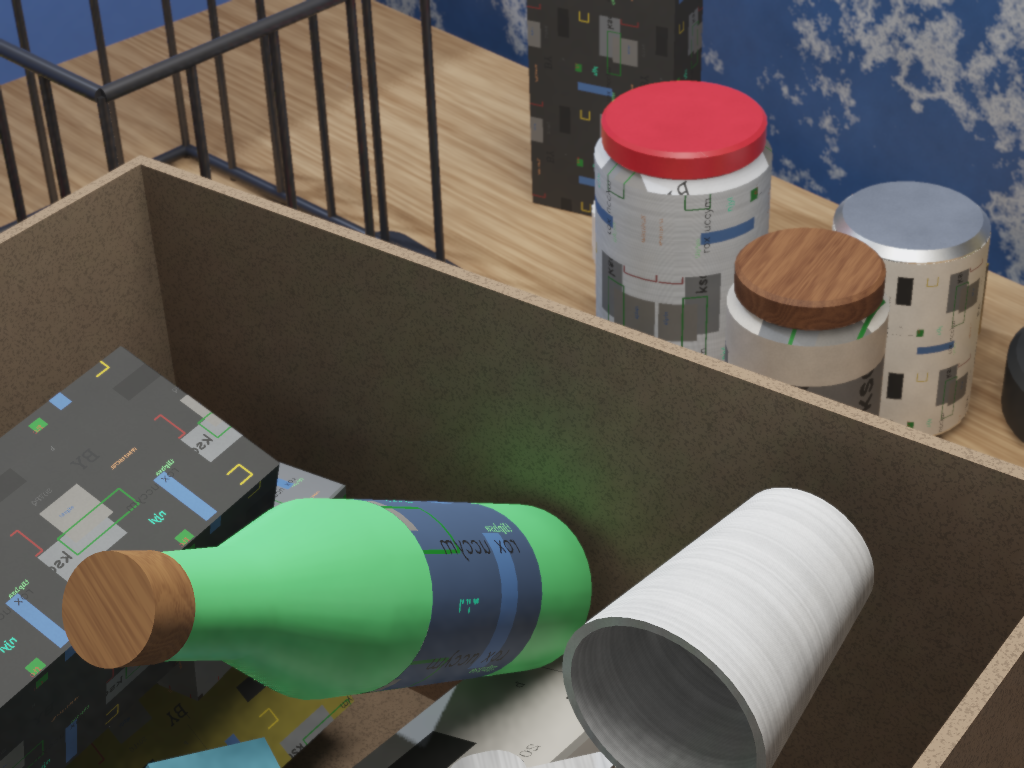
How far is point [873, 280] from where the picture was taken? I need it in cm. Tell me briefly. Along the camera's viewing axis, point [873, 280] is 82.5 cm out.
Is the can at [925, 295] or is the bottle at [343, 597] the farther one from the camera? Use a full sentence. Checking the can at [925, 295] against the bottle at [343, 597], the farther from the camera turns out to be the can.
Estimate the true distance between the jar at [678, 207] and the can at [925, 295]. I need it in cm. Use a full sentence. Taking depth into account, the jar at [678, 207] and the can at [925, 295] are 12.5 cm apart.
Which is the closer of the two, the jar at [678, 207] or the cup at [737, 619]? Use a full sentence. Out of the jar at [678, 207] and the cup at [737, 619], closest to the camera is the cup.
